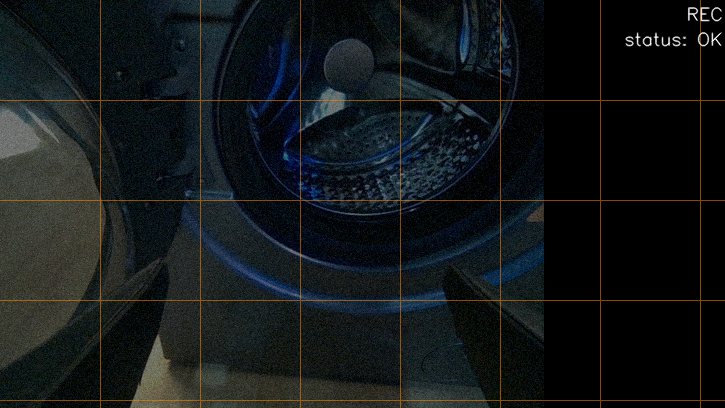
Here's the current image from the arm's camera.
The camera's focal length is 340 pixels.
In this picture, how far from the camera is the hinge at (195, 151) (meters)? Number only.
0.372
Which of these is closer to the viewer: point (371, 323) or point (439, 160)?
point (371, 323)
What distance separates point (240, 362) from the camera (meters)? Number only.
0.586
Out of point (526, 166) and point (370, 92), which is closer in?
point (526, 166)
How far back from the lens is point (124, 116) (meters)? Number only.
0.267
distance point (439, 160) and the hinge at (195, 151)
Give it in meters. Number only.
0.557
